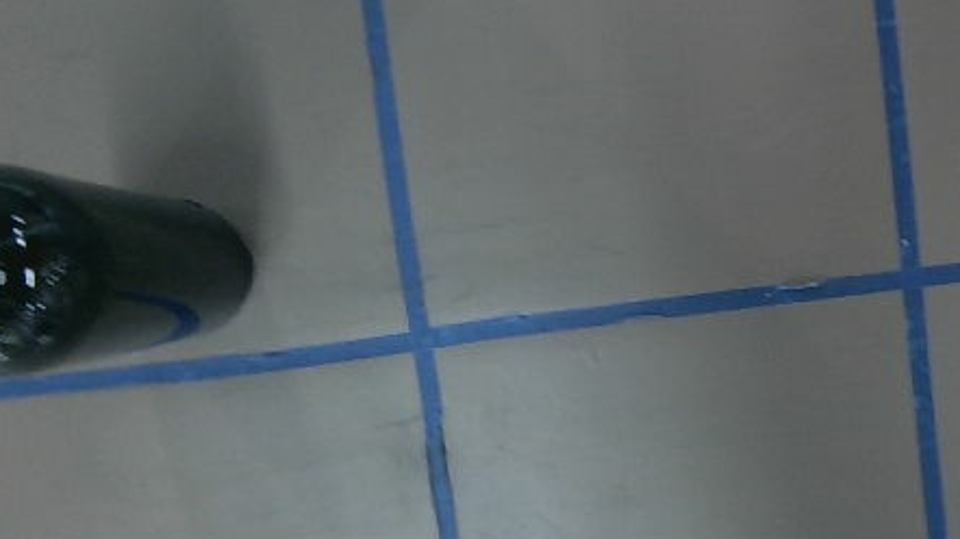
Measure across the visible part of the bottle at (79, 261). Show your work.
Physical size ≈ 6.2 cm
Opposite edges: (79, 183), (79, 357)
Size in the image = 357 − 183 = 174 px
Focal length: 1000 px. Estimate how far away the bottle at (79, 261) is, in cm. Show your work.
Depth = focal length × physical size ÷ size in the image = 1000 × 6.2 ÷ 174 = 35.6 cm
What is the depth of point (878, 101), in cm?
48.1
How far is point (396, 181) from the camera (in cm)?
48.4
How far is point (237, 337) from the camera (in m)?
0.49
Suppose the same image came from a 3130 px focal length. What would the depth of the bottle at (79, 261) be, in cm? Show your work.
Depth = focal length × physical size ÷ size in the image = 3130 × 6.2 ÷ 174 = 111.5 cm
